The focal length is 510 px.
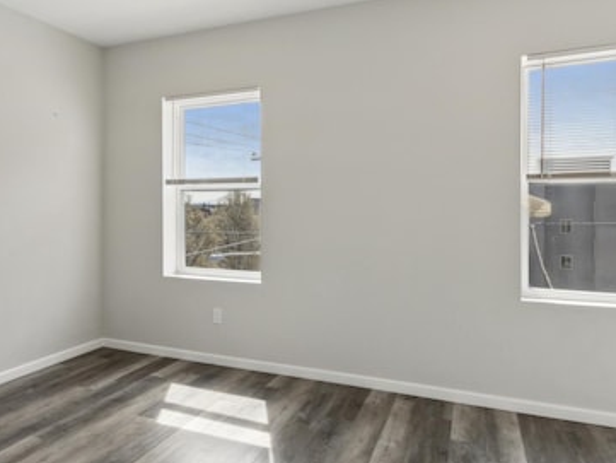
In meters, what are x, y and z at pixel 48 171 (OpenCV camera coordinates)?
(-2.05, -0.47, 3.71)

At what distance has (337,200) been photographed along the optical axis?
372cm

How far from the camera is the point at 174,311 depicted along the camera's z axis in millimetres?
4174

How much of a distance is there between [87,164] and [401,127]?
2580 mm

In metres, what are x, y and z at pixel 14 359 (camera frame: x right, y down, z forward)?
(-2.16, 0.95, 3.46)

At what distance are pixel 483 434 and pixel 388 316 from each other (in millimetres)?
884

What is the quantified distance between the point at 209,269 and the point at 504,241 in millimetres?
2202

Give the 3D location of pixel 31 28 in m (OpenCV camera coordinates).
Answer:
(-2.08, -1.53, 3.47)

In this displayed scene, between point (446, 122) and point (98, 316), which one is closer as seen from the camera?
point (446, 122)

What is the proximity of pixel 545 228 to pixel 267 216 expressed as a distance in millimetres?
1797

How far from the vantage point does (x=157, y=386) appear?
3.50 m

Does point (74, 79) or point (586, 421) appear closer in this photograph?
point (586, 421)

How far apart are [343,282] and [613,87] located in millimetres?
1968

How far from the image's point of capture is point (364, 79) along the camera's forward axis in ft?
11.9

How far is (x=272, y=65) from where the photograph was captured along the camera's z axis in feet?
12.5

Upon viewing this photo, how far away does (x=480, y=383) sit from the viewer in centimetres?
351

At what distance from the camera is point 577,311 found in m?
3.34

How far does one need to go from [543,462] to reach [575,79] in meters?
2.16

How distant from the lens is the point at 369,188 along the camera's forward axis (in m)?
3.65

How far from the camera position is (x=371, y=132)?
3625mm
